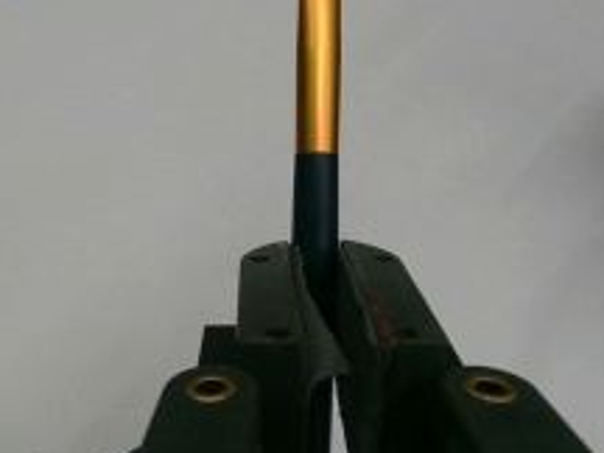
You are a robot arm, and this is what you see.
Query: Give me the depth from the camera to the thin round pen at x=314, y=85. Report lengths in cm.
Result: 9.6 cm
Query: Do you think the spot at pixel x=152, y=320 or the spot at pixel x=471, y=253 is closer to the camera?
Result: The spot at pixel x=152, y=320
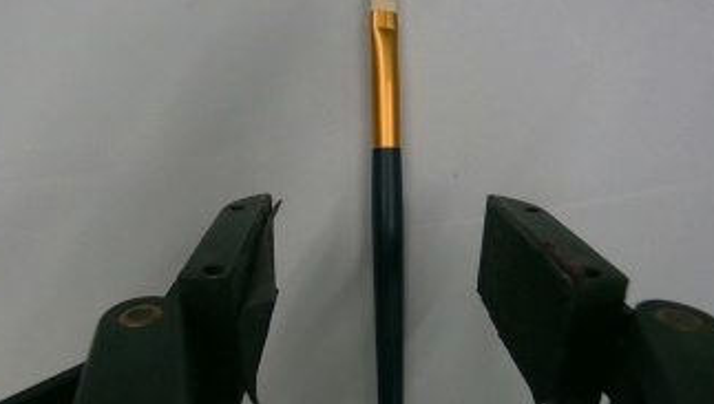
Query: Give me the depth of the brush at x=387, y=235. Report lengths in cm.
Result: 12.4 cm
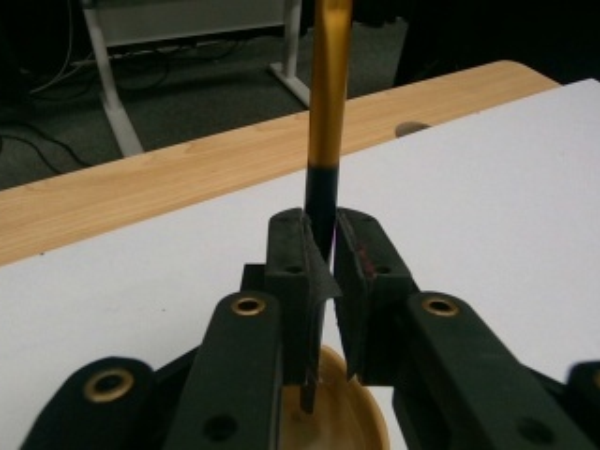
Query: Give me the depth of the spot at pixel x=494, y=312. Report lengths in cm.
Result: 25.8 cm
